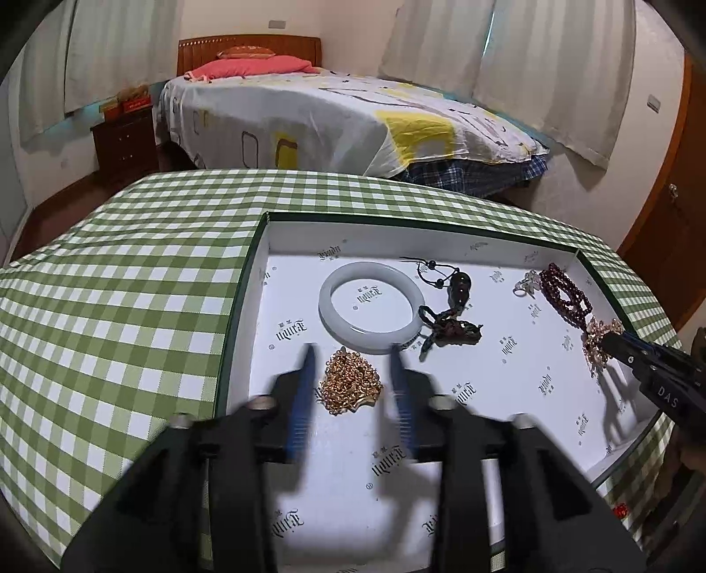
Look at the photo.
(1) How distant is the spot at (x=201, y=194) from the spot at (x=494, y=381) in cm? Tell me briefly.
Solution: distance from the spot at (x=494, y=381) to the spot at (x=201, y=194) is roughly 36.2 centimetres
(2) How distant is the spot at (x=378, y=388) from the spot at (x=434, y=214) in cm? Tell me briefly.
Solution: distance from the spot at (x=434, y=214) to the spot at (x=378, y=388) is roughly 24.6 centimetres
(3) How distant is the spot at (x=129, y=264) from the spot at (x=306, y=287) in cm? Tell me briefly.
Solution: distance from the spot at (x=306, y=287) to the spot at (x=129, y=264) is roughly 16.0 centimetres
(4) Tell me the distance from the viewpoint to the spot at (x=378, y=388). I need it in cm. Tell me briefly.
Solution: The distance between the lens and the spot at (x=378, y=388) is 13.8 centimetres.
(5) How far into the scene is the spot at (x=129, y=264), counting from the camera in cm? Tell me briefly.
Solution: The z-distance from the camera to the spot at (x=129, y=264) is 17.2 centimetres.
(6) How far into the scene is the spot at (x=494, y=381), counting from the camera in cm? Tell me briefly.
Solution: In this image, the depth of the spot at (x=494, y=381) is roughly 14.8 centimetres.
